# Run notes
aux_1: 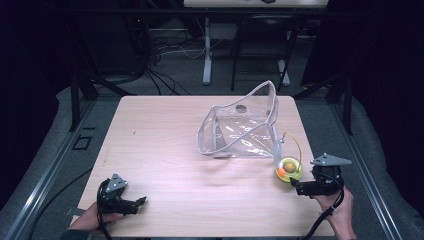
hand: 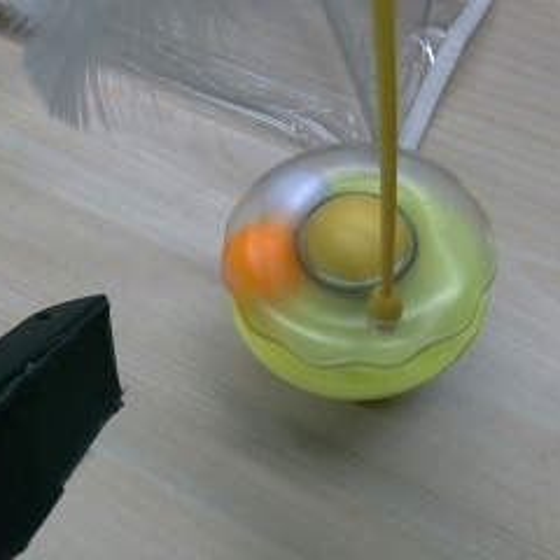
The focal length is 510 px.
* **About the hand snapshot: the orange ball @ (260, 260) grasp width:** 23 mm
